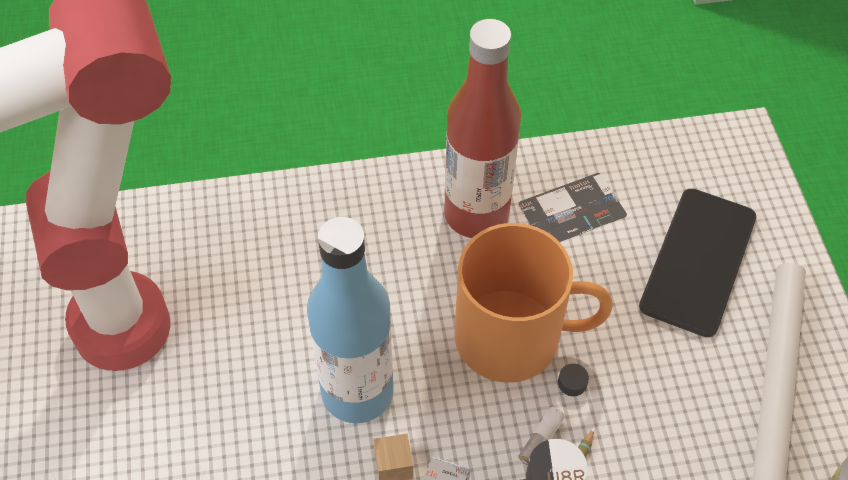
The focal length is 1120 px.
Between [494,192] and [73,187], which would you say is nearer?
[73,187]

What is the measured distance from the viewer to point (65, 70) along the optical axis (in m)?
0.66

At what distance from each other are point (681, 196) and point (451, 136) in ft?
0.81

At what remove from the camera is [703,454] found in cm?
89.0

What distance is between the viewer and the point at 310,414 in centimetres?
90.7

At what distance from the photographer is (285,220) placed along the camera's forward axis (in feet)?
3.32

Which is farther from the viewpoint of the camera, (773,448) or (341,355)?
(773,448)

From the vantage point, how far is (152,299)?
3.035 feet

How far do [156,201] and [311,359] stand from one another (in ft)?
0.72

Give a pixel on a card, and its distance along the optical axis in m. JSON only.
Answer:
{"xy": [573, 208], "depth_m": 1.019}

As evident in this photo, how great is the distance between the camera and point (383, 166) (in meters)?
1.04

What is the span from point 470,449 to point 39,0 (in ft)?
5.56

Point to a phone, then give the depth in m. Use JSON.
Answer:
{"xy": [698, 262], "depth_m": 0.979}

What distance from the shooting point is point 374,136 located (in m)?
2.05

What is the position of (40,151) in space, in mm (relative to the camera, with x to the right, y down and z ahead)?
(-697, -161, 2027)

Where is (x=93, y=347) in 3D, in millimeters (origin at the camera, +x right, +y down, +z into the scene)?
(-267, 87, 901)

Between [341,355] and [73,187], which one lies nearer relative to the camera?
[73,187]

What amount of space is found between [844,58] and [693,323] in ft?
4.63

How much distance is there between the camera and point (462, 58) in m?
2.15
